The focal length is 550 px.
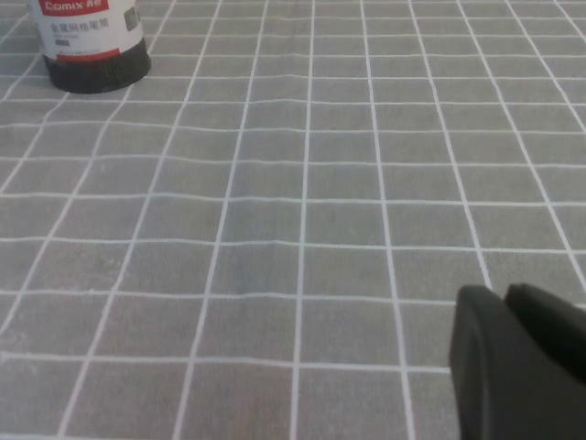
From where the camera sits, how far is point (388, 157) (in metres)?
0.375

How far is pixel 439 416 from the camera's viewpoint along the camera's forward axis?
0.236m

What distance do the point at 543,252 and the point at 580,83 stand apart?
0.666 feet

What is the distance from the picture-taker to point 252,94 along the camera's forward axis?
0.442 metres

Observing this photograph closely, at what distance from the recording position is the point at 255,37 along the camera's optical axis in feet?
1.709

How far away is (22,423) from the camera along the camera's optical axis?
0.241m

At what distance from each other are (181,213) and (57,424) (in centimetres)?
14.1

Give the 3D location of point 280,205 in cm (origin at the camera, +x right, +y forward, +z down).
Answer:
(-0.3, 34.2, -1.3)

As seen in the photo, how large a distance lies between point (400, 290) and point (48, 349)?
17.7 cm

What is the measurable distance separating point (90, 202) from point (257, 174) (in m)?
0.108

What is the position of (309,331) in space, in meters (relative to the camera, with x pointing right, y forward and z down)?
(0.011, 0.271, 0.052)

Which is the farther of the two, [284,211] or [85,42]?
[85,42]

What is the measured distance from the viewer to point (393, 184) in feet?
1.157

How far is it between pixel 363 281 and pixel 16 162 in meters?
0.256

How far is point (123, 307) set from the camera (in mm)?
287

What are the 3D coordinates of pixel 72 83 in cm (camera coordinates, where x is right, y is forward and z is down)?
(-17.1, 44.8, -11.5)

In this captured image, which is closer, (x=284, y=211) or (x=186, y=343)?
(x=186, y=343)

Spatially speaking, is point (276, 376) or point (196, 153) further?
point (196, 153)

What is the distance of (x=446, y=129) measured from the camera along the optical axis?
396 mm

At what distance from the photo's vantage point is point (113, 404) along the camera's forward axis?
24.6 centimetres

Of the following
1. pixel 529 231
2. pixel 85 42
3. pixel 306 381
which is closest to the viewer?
pixel 306 381

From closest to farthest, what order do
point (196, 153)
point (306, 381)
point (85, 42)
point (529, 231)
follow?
point (306, 381) < point (529, 231) < point (196, 153) < point (85, 42)

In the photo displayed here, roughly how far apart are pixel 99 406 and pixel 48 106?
280 mm
